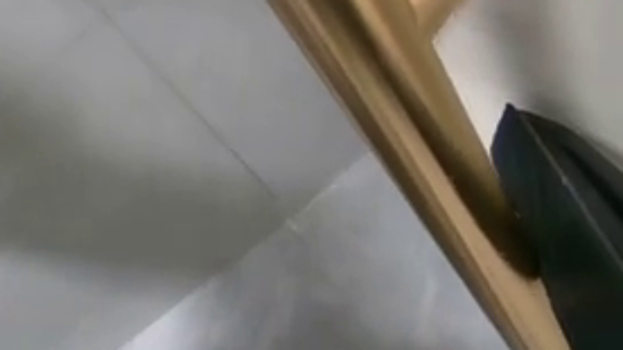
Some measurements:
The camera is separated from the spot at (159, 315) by 38.1 inches.
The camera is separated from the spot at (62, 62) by 25.6 inches.
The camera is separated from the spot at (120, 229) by 32.6 inches.
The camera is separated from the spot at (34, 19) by 24.1 inches.
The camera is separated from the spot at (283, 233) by 37.4 inches.
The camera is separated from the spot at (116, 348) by 38.3 inches.
